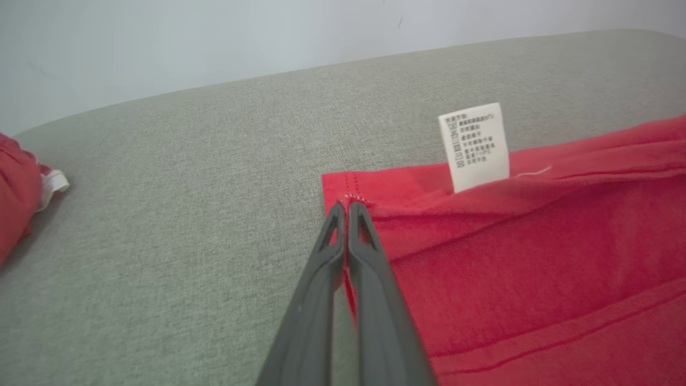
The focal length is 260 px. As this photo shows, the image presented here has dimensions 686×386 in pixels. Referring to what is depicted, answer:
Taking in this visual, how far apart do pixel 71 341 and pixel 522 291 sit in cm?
21.4

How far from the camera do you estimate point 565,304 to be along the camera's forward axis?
0.116 meters

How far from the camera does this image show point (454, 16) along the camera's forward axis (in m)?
0.481

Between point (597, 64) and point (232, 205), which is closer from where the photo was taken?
point (232, 205)

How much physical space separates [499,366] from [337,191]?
0.371ft

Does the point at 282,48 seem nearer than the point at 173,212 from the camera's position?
No

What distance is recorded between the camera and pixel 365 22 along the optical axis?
454 mm

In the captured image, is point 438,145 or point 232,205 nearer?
point 232,205

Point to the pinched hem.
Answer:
[347, 202]

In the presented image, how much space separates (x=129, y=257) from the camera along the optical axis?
140 millimetres

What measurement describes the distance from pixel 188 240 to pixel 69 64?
1.586 feet

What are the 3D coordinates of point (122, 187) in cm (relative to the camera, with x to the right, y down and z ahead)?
(-15.4, -1.3, 17.7)

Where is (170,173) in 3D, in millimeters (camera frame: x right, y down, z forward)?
(-122, -22, 181)

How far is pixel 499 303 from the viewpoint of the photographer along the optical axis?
0.118m

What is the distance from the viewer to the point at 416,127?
19.5 cm

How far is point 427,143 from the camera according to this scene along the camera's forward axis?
0.596 feet

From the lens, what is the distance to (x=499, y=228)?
0.459ft

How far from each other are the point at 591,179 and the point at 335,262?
0.552 feet
